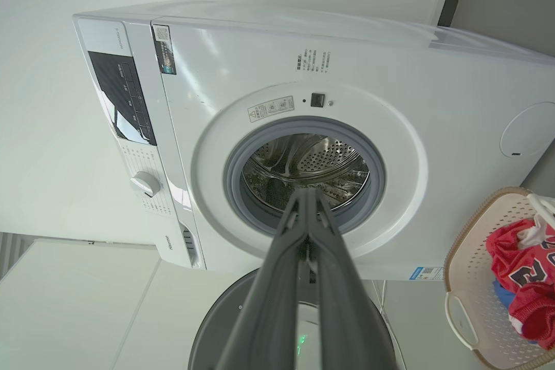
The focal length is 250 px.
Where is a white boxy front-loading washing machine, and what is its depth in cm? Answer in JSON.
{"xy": [267, 100], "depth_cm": 42.7}
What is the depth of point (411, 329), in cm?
99.3
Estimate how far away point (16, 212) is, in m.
1.364
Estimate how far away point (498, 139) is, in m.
0.454
